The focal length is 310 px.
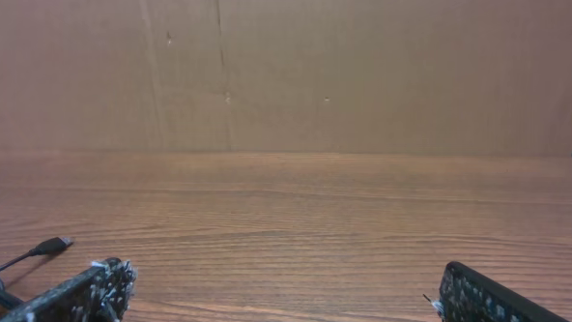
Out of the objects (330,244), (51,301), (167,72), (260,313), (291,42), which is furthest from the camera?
(167,72)

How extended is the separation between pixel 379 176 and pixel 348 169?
0.183 feet

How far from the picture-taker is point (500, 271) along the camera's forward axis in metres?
0.333

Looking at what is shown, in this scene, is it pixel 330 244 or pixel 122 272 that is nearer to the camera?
pixel 122 272

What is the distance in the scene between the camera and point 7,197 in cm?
50.7

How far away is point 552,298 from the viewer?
0.986 ft

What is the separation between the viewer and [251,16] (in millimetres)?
544

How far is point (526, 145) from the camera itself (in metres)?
0.586

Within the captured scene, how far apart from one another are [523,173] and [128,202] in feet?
2.137

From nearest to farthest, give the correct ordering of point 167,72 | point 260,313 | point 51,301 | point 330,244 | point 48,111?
point 51,301, point 260,313, point 330,244, point 167,72, point 48,111

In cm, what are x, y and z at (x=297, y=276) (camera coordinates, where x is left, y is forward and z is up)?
(-1.2, 33.9, -12.4)

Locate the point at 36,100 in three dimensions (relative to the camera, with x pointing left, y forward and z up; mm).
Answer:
(518, 651, 126)

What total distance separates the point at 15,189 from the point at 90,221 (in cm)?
20.9

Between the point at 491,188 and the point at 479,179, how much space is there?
0.096ft

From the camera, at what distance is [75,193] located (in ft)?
1.684

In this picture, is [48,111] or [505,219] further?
[48,111]

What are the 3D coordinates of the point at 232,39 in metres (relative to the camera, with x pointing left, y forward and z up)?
(0.096, 0.563, 0.218)

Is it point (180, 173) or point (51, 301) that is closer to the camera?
point (51, 301)

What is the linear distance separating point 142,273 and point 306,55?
1.399 feet

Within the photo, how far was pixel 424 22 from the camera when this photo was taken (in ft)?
1.702

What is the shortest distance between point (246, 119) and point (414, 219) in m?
0.359

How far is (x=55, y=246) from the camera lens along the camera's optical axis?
1.242 feet

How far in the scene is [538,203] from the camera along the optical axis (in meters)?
0.446
